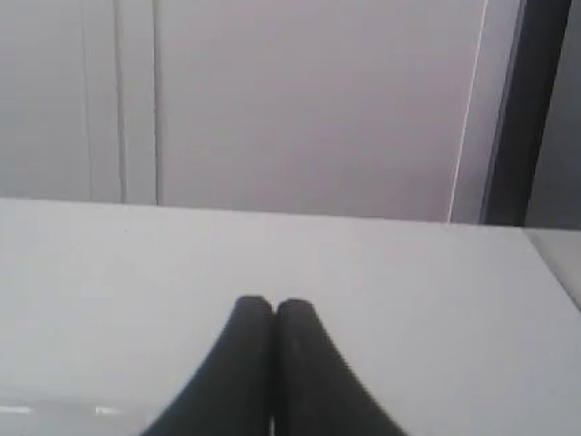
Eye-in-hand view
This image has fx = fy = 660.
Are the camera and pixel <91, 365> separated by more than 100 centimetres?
No
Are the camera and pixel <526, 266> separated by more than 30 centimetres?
Yes
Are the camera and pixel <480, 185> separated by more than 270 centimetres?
No
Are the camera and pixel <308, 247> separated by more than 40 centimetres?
Yes
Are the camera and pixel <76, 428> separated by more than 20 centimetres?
Yes
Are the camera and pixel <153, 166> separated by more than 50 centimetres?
Yes
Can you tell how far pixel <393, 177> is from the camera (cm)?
120.4 centimetres
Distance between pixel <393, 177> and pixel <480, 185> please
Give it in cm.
15.5 centimetres
